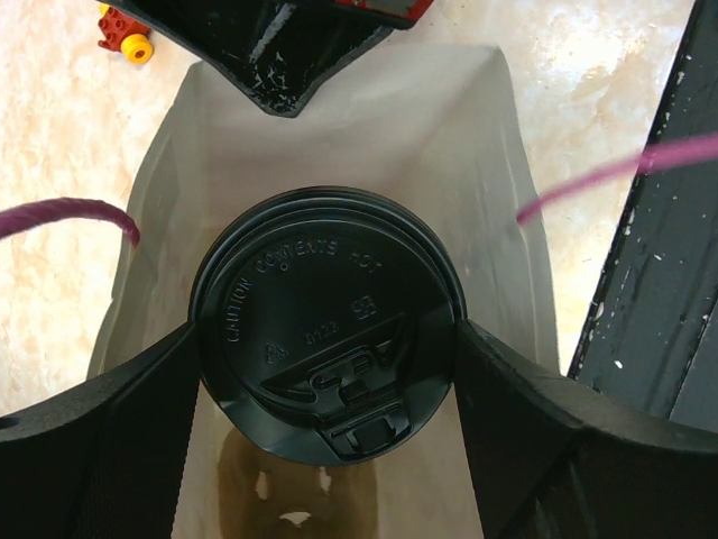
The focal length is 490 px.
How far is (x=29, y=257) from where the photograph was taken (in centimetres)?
57.3

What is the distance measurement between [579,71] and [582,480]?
33.5cm

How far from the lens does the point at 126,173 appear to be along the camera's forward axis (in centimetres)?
49.7

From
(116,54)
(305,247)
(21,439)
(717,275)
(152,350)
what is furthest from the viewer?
(116,54)

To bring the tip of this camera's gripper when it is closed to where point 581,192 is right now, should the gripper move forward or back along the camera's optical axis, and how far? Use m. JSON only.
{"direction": "forward", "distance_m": 0.199}

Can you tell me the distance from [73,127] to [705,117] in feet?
1.894

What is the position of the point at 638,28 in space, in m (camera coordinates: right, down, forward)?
(0.181, -0.156, 0.324)

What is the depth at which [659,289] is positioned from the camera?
0.336m

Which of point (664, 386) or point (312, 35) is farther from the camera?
point (664, 386)

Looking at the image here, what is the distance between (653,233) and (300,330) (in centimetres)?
28.9

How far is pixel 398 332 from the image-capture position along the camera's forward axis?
144 mm

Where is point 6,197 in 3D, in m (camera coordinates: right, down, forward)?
(-0.444, -0.091, 0.577)

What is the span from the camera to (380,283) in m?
0.139

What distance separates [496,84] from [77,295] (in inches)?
19.67

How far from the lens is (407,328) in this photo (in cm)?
14.4

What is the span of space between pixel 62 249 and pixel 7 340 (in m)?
0.178

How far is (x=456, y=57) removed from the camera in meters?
0.365

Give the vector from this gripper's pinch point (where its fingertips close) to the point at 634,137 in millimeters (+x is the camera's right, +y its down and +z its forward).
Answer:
(192, -107, 183)

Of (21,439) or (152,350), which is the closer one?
(21,439)

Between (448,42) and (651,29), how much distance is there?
5.15 inches

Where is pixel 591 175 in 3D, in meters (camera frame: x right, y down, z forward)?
(0.160, -0.065, 0.344)

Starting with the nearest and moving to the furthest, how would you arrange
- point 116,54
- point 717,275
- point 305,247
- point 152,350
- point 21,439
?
point 21,439
point 152,350
point 305,247
point 717,275
point 116,54

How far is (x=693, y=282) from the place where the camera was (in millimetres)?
327

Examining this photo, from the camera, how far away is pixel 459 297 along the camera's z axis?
144mm

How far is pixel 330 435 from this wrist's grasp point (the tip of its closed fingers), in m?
0.033

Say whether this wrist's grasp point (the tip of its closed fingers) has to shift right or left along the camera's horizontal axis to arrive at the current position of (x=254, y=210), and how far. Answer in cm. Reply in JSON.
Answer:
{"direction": "left", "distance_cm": 2.1}

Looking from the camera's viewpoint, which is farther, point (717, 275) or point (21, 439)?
point (717, 275)
